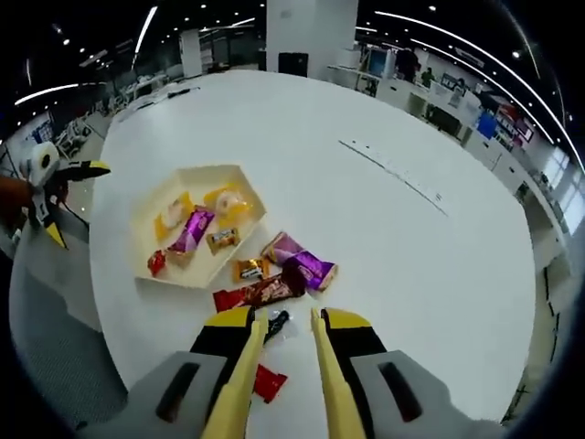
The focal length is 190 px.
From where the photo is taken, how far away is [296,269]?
0.207 meters

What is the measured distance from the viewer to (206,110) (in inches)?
22.12

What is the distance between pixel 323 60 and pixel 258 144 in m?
2.630

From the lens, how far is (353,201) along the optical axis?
11.59 inches

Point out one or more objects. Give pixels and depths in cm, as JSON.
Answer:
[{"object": "purple packet", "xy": [312, 270], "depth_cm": 20.7}, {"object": "long dark-red bar", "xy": [256, 294], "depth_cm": 19.1}, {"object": "white counter", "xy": [384, 110], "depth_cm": 63.8}, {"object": "small orange candy", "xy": [248, 269], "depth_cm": 21.0}, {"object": "pinkish packet", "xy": [281, 245], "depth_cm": 22.3}, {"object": "small black-wrapped candy", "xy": [277, 322], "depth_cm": 17.7}]

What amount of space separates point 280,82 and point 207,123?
23.66 inches

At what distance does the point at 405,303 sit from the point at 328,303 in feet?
0.332

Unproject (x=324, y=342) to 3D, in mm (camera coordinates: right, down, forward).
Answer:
(16, 51, 72)

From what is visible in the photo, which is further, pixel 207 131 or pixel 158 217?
pixel 207 131

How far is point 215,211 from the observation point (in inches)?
9.86

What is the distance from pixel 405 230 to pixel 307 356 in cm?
22.8

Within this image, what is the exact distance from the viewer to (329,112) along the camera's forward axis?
1.783 feet

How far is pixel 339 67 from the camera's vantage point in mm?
1816

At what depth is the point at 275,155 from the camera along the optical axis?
36.4cm

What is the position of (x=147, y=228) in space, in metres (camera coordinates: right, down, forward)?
(-0.219, 0.006, 0.241)

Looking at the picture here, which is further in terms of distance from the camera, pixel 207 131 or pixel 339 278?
pixel 207 131

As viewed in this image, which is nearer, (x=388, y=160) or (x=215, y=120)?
(x=388, y=160)

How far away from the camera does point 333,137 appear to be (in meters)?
0.426
